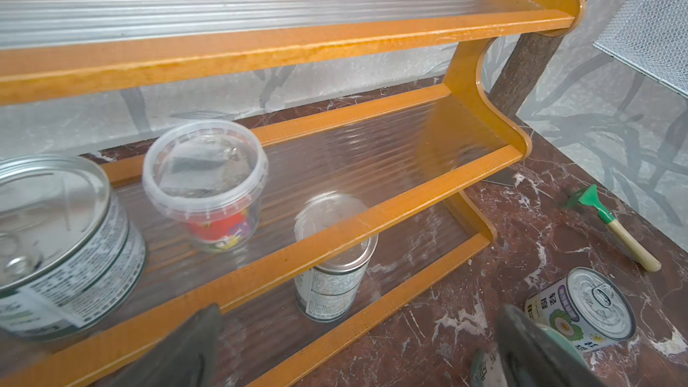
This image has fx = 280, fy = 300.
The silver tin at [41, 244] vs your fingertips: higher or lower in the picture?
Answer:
higher
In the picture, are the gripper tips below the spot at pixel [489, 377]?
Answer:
no
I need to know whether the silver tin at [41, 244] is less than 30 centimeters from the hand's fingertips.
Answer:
yes
